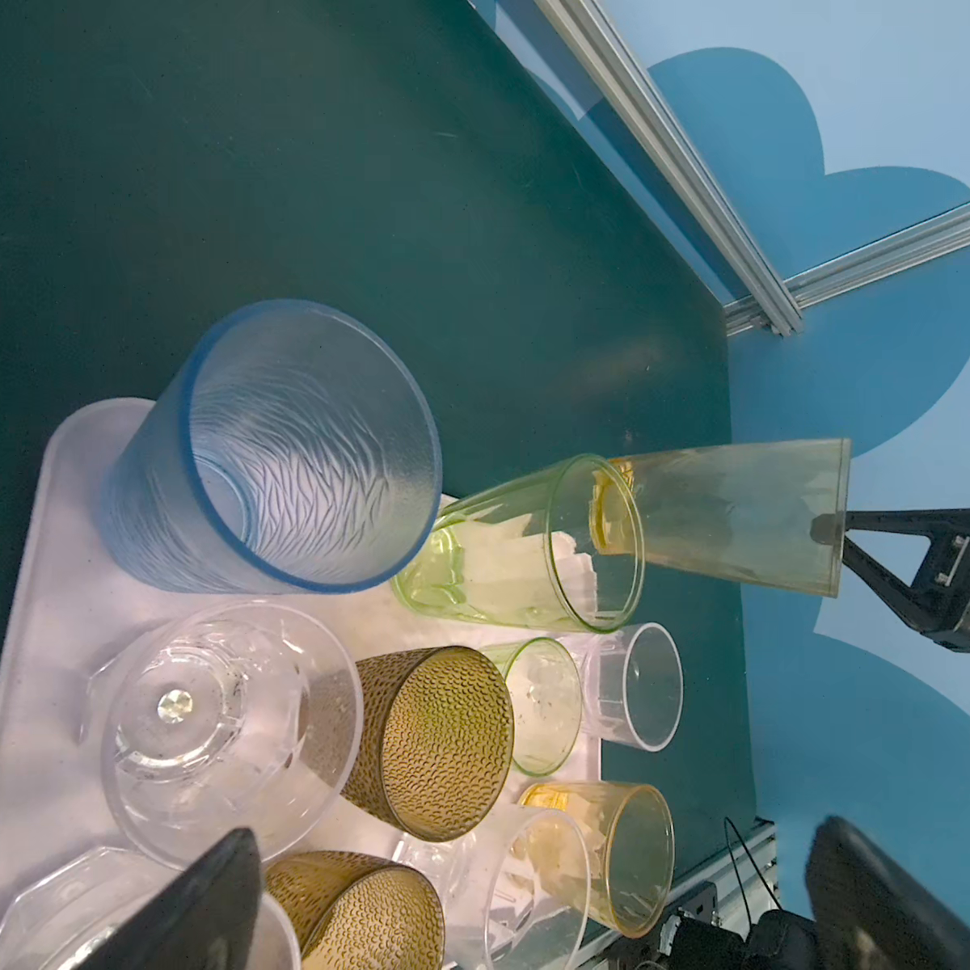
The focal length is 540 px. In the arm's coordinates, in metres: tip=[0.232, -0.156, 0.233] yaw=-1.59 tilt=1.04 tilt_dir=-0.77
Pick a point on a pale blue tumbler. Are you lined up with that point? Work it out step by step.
Pale blue tumbler: at (273, 482)
Where the gripper would land, going straight down: (147, 743)
Offset right in the picture ≈ 0.026 m
Offset up in the picture ≈ 0.106 m
Picture right, in the arm's axes = (cos(yaw), sin(yaw)) = (cos(-1.59), sin(-1.59)) = (-0.019, -1.000)
Picture up, in the arm's axes = (-sin(yaw), cos(yaw)) = (1.000, -0.019)
Move = offset right * picture right + offset up * picture up = 0.026 * (-0.019, -1.000) + 0.106 * (1.000, -0.019) = (0.106, -0.028) m
Target = tip + move = (0.232, -0.156) + (0.106, -0.028) = (0.338, -0.184) m
Distance to move = sqrt(0.106^2 + (-0.028)^2) = 0.110 m
Lined up (within 0.02 m)? 0.110 >= 0.02, so no
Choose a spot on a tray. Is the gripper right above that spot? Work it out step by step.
Tray: at (41, 816)
Where the gripper would land, going straight down: (147, 743)
Offset right in the picture ≈ -0.032 m
Offset up in the picture ≈ -0.021 m
Picture right, in the arm's axes = (cos(yaw), sin(yaw)) = (cos(-1.59), sin(-1.59)) = (-0.019, -1.000)
Picture up, in the arm's axes = (-sin(yaw), cos(yaw)) = (1.000, -0.019)
Move = offset right * picture right + offset up * picture up = -0.032 * (-0.019, -1.000) + (-0.021) * (1.000, -0.019) = (-0.020, 0.032) m
Target = tip + move = (0.232, -0.156) + (-0.020, 0.032) = (0.212, -0.124) m
Distance to move = sqrt((-0.020)^2 + 0.032^2) = 0.038 m
Lined up (within 0.02 m)? 0.038 >= 0.02, so no
